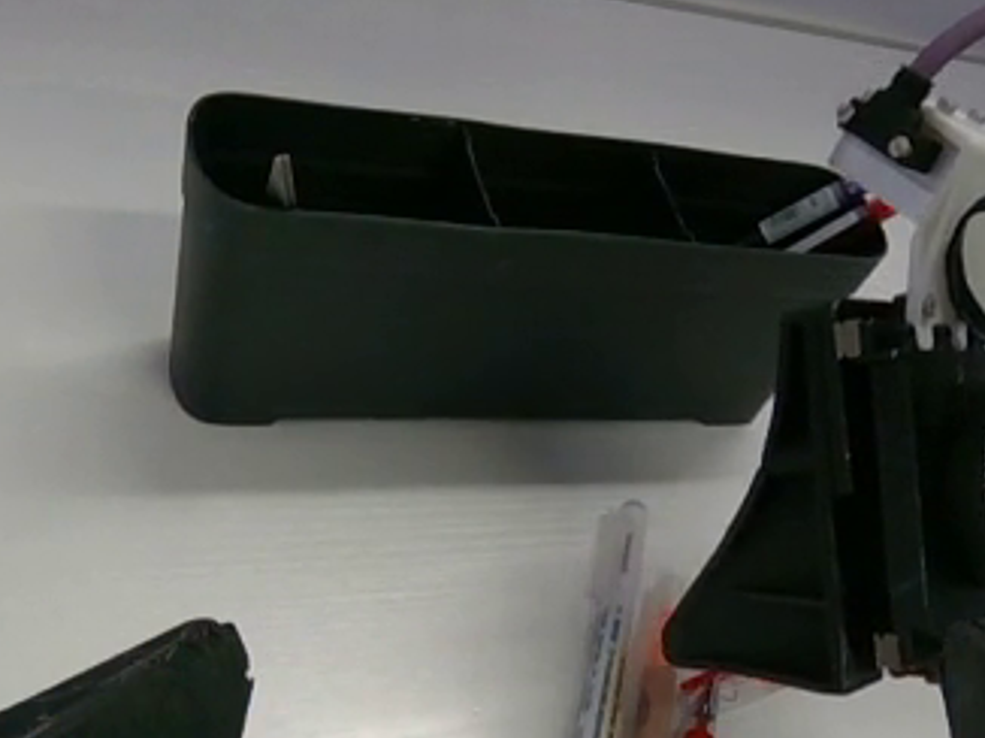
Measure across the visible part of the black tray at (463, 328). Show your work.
Real span ≈ 10.2 cm
Edge pixels: (518, 417), (539, 131)
Apparent span = √((539 - 518)² + (417 - 131)²) = 287 px
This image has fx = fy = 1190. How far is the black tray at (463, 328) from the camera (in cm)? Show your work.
Distance = focal length · real span / apparent span = 1190 · 10.2 / 287 = 42.3 cm
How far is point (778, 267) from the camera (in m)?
0.407
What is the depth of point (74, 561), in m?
0.343
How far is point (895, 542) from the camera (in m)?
0.287
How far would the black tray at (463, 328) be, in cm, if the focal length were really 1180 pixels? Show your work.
Distance = focal length · real span / apparent span = 1180 · 10.2 / 287 = 41.9 cm
